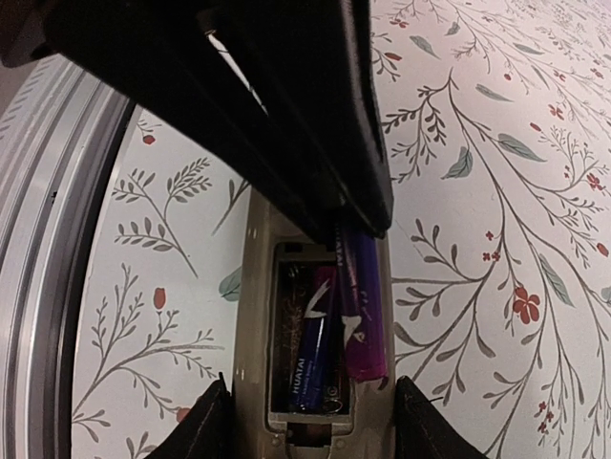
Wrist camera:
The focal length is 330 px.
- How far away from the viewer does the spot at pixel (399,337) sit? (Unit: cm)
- Around 10.8 cm.
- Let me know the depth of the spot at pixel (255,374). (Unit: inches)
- About 3.3 in.
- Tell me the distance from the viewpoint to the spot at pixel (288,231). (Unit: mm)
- About 101 mm from the camera.
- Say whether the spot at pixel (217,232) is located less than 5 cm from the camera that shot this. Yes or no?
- no
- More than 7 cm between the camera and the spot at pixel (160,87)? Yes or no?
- no
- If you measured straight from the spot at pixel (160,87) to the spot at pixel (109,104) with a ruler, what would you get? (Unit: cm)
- My estimate is 17.5 cm.
